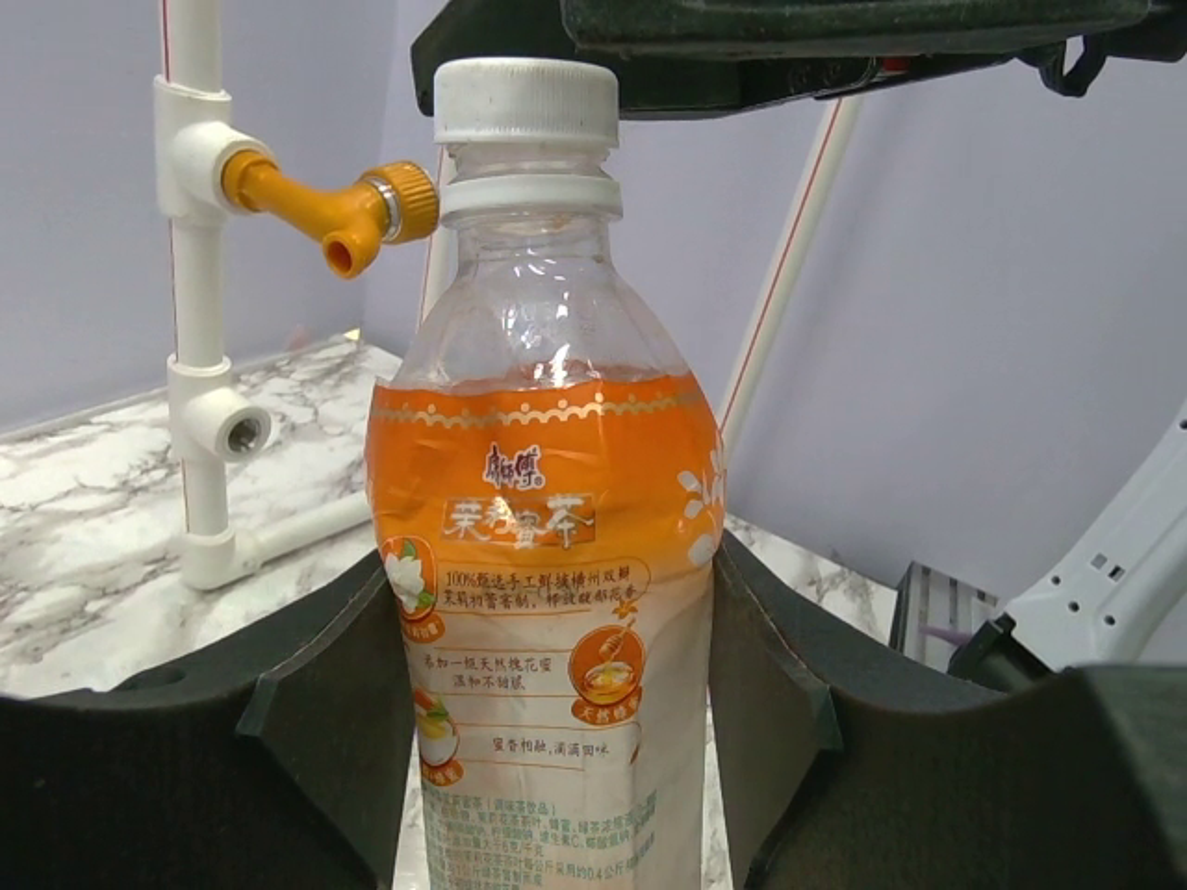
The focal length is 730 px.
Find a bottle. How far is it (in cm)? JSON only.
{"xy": [546, 477], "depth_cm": 10.3}
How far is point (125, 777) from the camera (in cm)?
5.3
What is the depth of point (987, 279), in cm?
65.3
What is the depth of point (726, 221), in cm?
72.9
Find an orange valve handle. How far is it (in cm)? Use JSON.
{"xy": [390, 208], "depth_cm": 34.7}
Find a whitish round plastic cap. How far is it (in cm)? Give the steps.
Position in the image: (488, 101)
Endpoints: (434, 99), (615, 105)
Size in pixels = sqrt((615 - 434)^2 + (105 - 99)^2) = 181 px
Real size: about 2.8 cm
Distance from the camera = focal length * real size / size in pixels = 730 * 2.8 / 181 = 11.3 cm
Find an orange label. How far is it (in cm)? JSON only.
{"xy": [549, 520], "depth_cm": 10.3}
